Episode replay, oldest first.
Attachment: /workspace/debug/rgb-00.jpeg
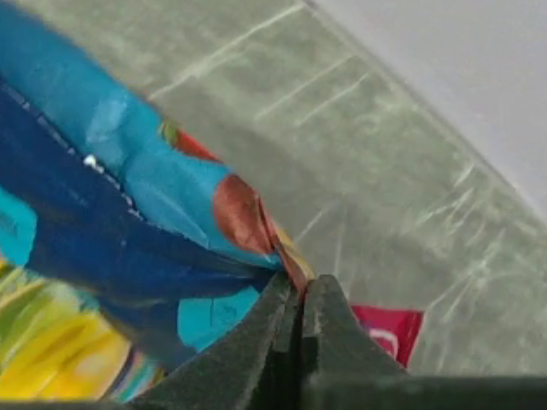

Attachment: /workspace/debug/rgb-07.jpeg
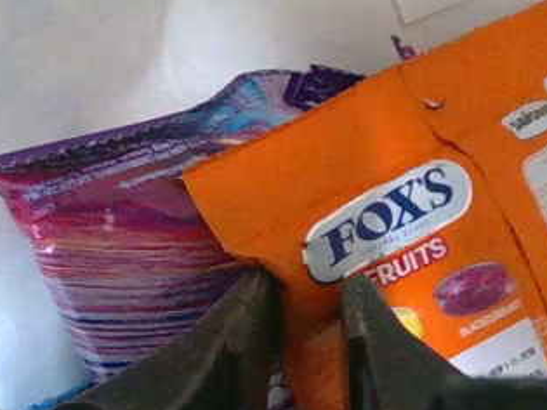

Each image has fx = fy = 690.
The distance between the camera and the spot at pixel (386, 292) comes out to 14 centimeters.
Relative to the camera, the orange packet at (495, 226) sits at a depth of 14 centimeters.
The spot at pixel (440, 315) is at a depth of 14 centimeters.
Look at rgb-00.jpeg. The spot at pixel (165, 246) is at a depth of 14 centimeters.
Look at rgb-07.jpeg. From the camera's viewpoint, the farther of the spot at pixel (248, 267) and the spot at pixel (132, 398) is the spot at pixel (248, 267).
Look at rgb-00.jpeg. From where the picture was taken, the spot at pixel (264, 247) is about 14 centimeters away.
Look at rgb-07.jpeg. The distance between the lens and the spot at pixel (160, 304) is 13 centimeters.
